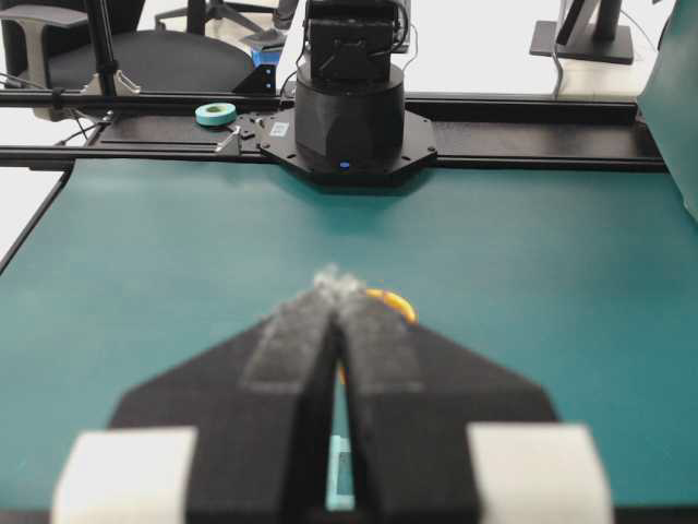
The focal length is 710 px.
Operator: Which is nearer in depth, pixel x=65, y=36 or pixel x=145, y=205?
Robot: That would be pixel x=145, y=205.
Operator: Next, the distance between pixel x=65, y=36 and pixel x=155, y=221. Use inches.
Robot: Approximately 28.3 inches.
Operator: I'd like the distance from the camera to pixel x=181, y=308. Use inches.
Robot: Approximately 13.9 inches.
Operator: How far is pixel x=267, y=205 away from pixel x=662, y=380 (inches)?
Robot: Best guess: 9.7 inches.
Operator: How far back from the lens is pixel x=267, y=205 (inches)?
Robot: Somewhere near 17.5 inches.
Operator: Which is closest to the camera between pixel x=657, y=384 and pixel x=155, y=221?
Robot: Pixel x=657, y=384 is closest.
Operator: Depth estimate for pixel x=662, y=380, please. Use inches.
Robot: About 12.2 inches from the camera.
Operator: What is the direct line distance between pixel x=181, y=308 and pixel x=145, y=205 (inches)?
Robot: Close to 4.6 inches.
